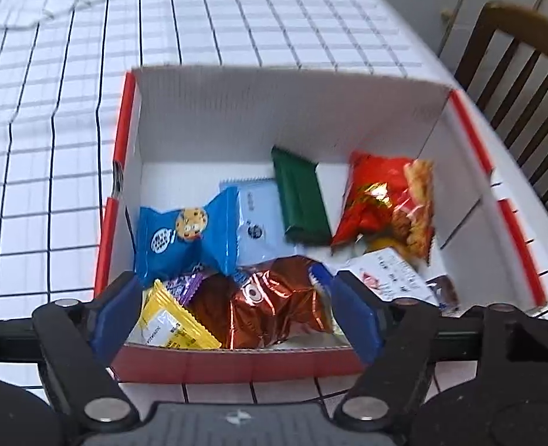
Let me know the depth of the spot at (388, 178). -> 346 mm.
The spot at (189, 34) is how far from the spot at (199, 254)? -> 336 mm.
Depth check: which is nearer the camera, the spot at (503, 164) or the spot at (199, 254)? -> The spot at (199, 254).
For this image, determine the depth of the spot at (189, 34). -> 518 mm.
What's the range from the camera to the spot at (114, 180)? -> 264 mm.
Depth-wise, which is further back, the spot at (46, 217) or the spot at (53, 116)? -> The spot at (53, 116).
